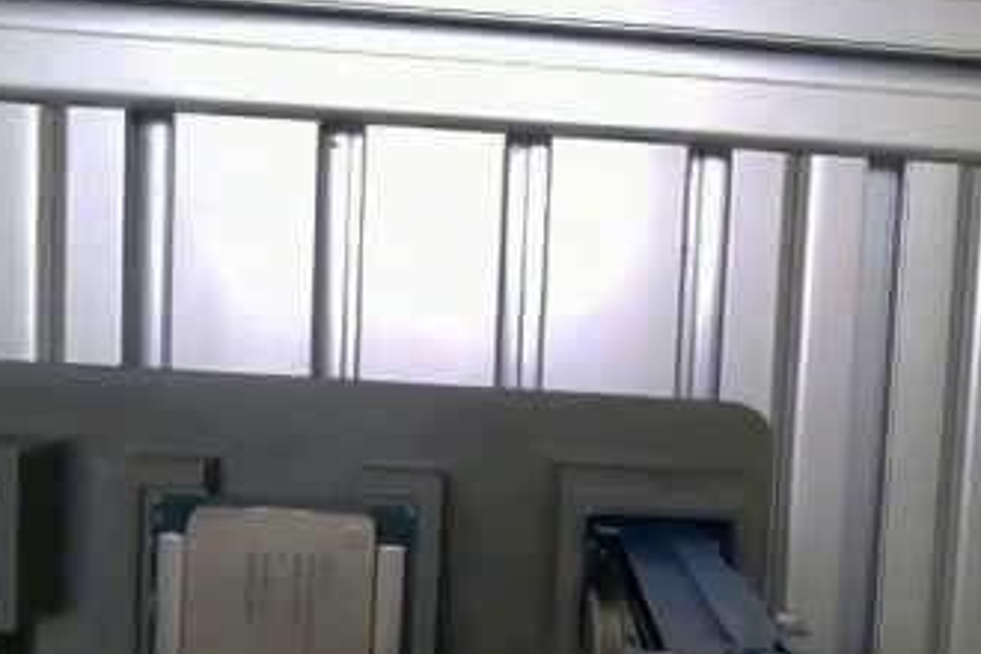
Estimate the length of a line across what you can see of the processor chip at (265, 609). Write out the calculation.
True size ≈ 4.2 cm
Opposite edges: (161, 607), (372, 613)
Apparent size = √((372 - 161)² + (613 - 607)²) = 211 px
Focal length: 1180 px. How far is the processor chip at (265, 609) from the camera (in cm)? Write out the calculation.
Depth = focal length × true size / apparent size = 1180 × 4.2 / 211 = 23.5 cm
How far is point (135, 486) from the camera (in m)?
0.236
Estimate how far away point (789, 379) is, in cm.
26.3
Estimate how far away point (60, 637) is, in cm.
24.3
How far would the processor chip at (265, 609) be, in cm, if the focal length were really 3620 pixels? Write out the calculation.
Depth = focal length × true size / apparent size = 3620 × 4.2 / 211 = 72.1 cm
